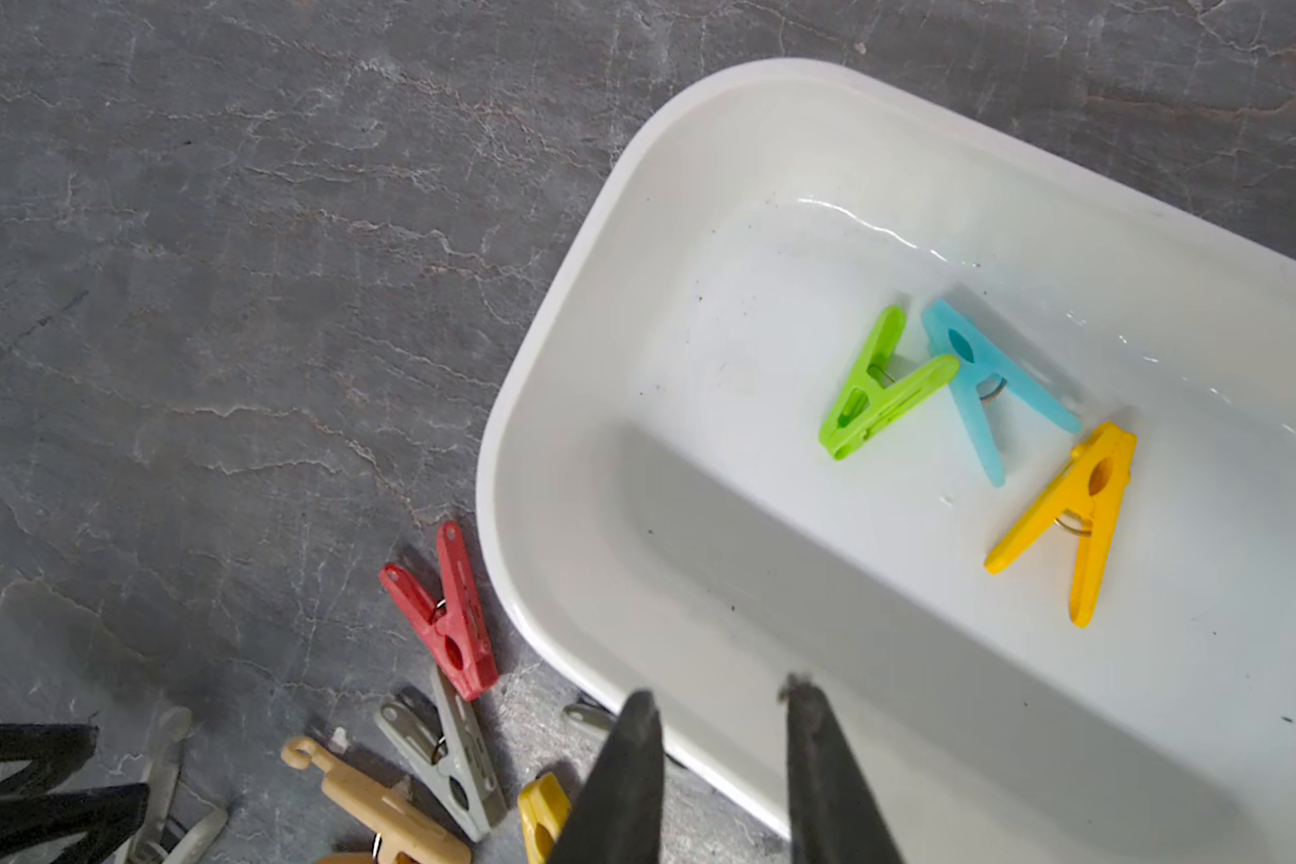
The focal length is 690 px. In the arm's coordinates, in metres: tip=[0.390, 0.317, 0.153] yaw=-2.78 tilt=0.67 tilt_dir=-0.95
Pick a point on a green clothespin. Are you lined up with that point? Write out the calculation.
Green clothespin: at (874, 400)
Where the gripper would land if lowered straight down: (795, 592)
Offset right in the picture ≈ 0.027 m
Offset up in the picture ≈ 0.056 m
Picture right, in the arm's axes = (cos(yaw), sin(yaw)) = (cos(-2.78), sin(-2.78)) = (-0.935, -0.354)
Picture up, in the arm's axes = (-sin(yaw), cos(yaw)) = (0.354, -0.935)
Move = offset right × picture right + offset up × picture up = 0.027 × (-0.935, -0.354) + 0.056 × (0.354, -0.935) = (-0.005, -0.062) m
Goal = tip + move = (0.390, 0.317) + (-0.005, -0.062) = (0.385, 0.255) m
Length of the move = √((-0.005)² + (-0.062)²) = 0.062 m
Lined up (within 0.02 m)? 0.062 ≥ 0.02, so no
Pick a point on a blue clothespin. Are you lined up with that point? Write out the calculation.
Blue clothespin: at (956, 336)
Where the gripper would land if lowered straight down: (795, 592)
Offset right in the picture ≈ 0.052 m
Offset up in the picture ≈ 0.075 m
Picture right, in the arm's axes = (cos(yaw), sin(yaw)) = (cos(-2.78), sin(-2.78)) = (-0.935, -0.354)
Picture up, in the arm's axes = (-sin(yaw), cos(yaw)) = (0.354, -0.935)
Move = offset right × picture right + offset up × picture up = 0.052 × (-0.935, -0.354) + 0.075 × (0.354, -0.935) = (-0.022, -0.089) m
Goal = tip + move = (0.390, 0.317) + (-0.022, -0.089) = (0.368, 0.228) m
Length of the move = √((-0.022)² + (-0.089)²) = 0.092 m
Lined up (within 0.02 m)? 0.092 ≥ 0.02, so no
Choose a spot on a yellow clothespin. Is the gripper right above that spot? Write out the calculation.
Yellow clothespin: at (1091, 484)
Where the gripper would land if lowered straight down: (795, 592)
Offset right in the picture ≈ 0.089 m
Offset up in the picture ≈ 0.033 m
Picture right, in the arm's axes = (cos(yaw), sin(yaw)) = (cos(-2.78), sin(-2.78)) = (-0.935, -0.354)
Picture up, in the arm's axes = (-sin(yaw), cos(yaw)) = (0.354, -0.935)
Move = offset right × picture right + offset up × picture up = 0.089 × (-0.935, -0.354) + 0.033 × (0.354, -0.935) = (-0.072, -0.062) m
Goal = tip + move = (0.390, 0.317) + (-0.072, -0.062) = (0.318, 0.255) m
Length of the move = √((-0.072)² + (-0.062)²) = 0.095 m
Lined up (within 0.02 m)? 0.095 ≥ 0.02, so no
